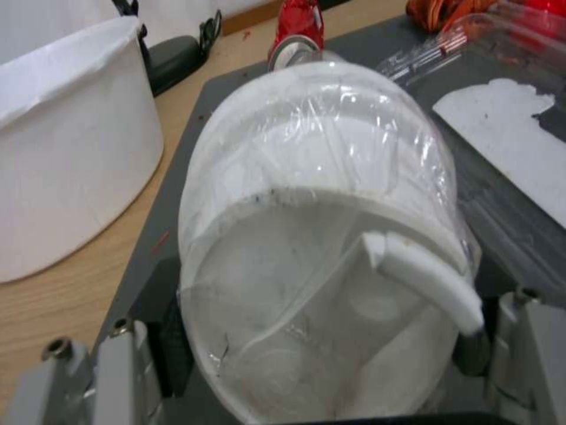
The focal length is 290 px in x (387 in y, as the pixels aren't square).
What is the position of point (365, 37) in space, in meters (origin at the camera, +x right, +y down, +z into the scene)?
(0.104, -0.173, 0.364)

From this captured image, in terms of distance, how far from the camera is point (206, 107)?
363 millimetres

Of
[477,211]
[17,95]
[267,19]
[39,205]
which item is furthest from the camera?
[267,19]

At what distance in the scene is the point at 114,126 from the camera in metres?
0.233

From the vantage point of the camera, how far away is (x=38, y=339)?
0.208m

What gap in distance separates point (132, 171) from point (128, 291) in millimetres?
95

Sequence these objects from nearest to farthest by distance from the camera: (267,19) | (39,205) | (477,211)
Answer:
1. (477,211)
2. (39,205)
3. (267,19)

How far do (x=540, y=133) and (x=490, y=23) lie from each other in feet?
0.416

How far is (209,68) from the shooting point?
455 millimetres

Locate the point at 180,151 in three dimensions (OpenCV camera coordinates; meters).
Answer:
(-0.113, -0.054, 0.314)

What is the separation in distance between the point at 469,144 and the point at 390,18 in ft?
0.841

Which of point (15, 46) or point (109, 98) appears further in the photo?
point (15, 46)

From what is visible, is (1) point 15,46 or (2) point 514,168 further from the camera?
(1) point 15,46

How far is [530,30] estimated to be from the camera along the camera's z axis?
0.740 feet

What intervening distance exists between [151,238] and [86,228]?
6.2cm

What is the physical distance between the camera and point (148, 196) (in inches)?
11.26

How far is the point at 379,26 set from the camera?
0.374 meters

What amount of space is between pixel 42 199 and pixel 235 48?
0.349 metres

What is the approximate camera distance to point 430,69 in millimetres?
252

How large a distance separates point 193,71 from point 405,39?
1.039 ft

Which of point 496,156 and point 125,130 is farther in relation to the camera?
point 125,130

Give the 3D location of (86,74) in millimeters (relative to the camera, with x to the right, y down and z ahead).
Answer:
(-137, -75, 196)

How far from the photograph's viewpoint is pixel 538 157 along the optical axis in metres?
0.167
